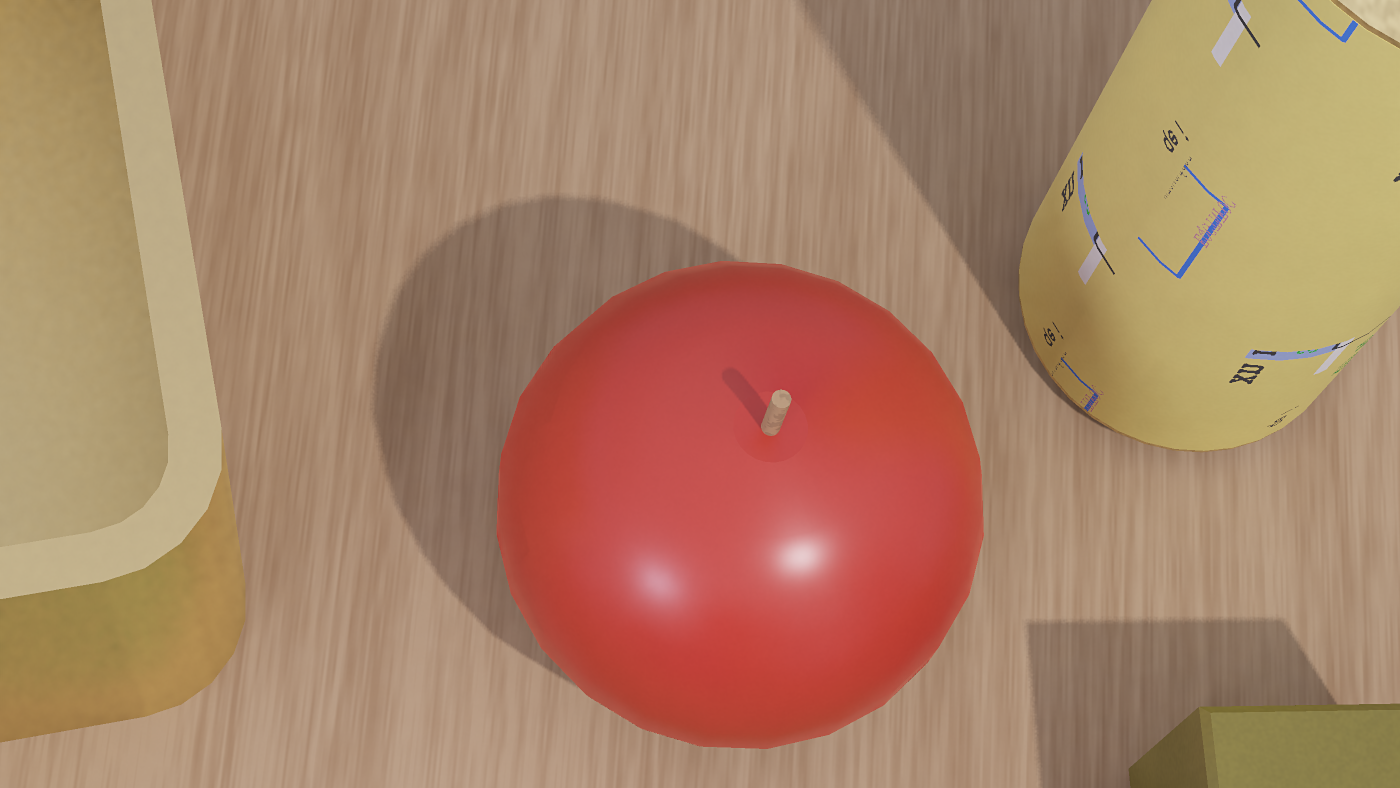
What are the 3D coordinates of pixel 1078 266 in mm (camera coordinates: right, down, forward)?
(56, -19, 393)

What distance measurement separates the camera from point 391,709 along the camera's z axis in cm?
39.3

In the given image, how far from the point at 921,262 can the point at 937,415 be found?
0.073 m

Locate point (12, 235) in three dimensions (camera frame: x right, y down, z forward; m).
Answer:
(-0.105, -0.024, 0.410)

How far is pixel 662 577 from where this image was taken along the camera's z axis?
0.346 metres

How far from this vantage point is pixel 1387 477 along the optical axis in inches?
16.71

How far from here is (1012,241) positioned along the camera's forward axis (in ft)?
1.417

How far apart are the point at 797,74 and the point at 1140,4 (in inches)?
2.40

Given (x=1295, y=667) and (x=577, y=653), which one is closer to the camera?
(x=577, y=653)

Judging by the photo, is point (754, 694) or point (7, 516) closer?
point (754, 694)

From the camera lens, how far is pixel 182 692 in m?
0.385

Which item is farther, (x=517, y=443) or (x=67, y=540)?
(x=517, y=443)

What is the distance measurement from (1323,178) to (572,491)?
0.341 feet

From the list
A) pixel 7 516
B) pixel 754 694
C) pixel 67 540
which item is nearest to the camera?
pixel 67 540

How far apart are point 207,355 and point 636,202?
4.16 inches

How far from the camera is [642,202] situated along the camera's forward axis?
427 millimetres

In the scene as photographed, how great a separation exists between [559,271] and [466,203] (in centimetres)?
1.9

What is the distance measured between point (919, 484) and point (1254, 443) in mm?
92

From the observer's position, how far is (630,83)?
43.4cm

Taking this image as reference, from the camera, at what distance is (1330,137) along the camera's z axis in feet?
1.058

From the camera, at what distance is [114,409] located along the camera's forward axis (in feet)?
1.317

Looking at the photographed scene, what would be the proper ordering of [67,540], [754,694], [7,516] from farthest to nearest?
[7,516], [754,694], [67,540]

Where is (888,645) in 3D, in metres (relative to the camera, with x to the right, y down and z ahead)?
(0.025, 0.033, 0.355)
